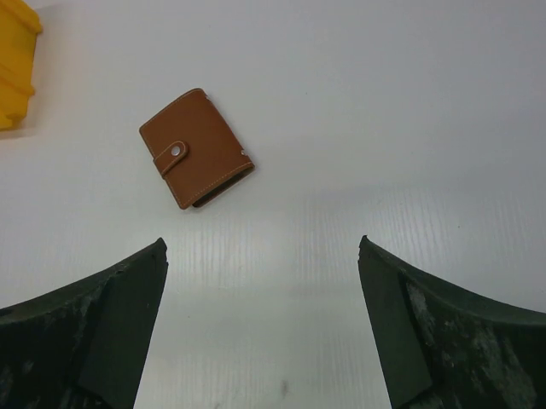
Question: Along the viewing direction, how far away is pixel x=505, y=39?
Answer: The range from the camera to pixel x=505, y=39 is 30.2cm.

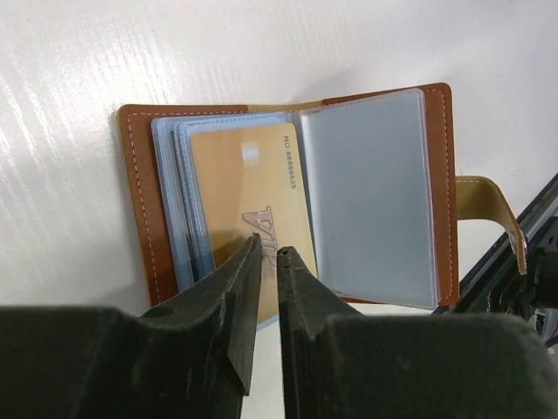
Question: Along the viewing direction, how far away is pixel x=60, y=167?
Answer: The range from the camera to pixel x=60, y=167 is 12.2cm.

